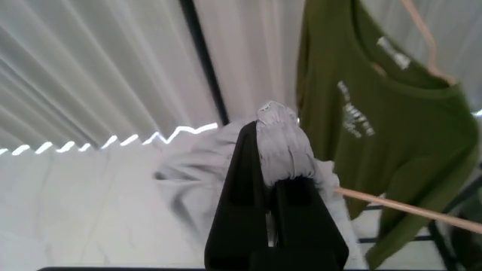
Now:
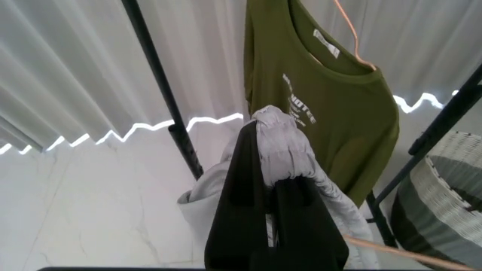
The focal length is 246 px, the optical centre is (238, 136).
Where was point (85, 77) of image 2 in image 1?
[136, 82]
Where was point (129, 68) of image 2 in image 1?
[176, 73]
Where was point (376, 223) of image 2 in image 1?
[434, 241]
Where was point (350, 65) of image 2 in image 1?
[421, 78]
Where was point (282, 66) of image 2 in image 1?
[339, 74]
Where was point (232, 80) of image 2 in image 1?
[275, 85]
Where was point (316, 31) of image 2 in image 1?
[383, 38]
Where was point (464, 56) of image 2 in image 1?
out of view
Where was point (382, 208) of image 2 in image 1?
[441, 226]
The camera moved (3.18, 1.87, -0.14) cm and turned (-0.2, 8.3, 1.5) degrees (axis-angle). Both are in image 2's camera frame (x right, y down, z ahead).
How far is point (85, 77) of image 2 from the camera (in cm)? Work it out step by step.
Match in image 1: (136, 82)
Lens distortion: small
Corrected for the turn = (136, 82) rotated by (0.2, -8.3, -1.5) degrees = (90, 80)
Disparity in x = 90 - 85 = 5 px, too small to triangulate
Estimated depth ~ 119.8 cm
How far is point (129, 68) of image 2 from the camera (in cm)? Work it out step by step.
Match in image 1: (176, 73)
Lens distortion: small
Corrected for the turn = (176, 73) rotated by (0.2, -8.3, -1.5) degrees = (135, 71)
Disparity in x = 135 - 129 = 6 px, too small to triangulate
Estimated depth ~ 119.4 cm
